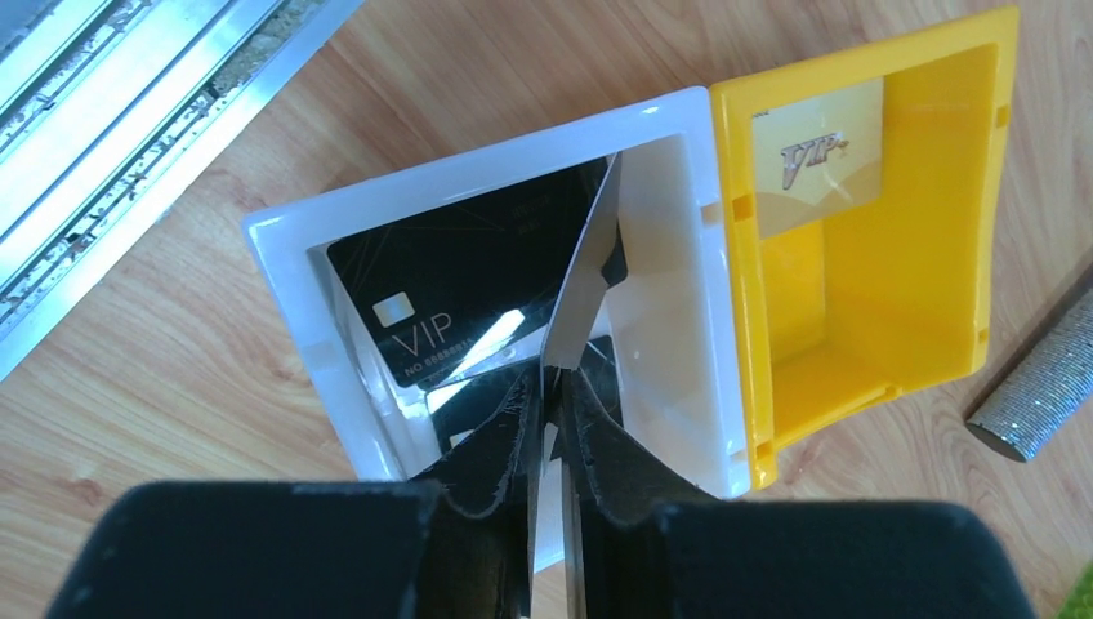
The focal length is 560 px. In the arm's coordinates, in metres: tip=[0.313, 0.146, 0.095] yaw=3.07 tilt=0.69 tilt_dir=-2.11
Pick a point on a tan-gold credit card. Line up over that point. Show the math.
Tan-gold credit card: at (817, 134)
Going straight down, the gripper lands at: (502, 327)
Offset right in the image ≈ 0.124 m
Offset up in the image ≈ 0.067 m
Image right, in the arm's axes = (cos(yaw), sin(yaw)) = (cos(3.07), sin(3.07)) = (-0.997, 0.072)
Image up, in the arm's axes = (-sin(yaw), cos(yaw)) = (-0.072, -0.997)
Move = offset right × image right + offset up × image up = 0.124 × (-0.997, 0.072) + 0.067 × (-0.072, -0.997) = (-0.128, -0.058) m
Goal = tip + move = (0.313, 0.146) + (-0.128, -0.058) = (0.185, 0.088) m
Distance to move = √((-0.128)² + (-0.058)²) = 0.141 m
Already lined up (within 0.02 m)? 0.141 ≥ 0.02, so no
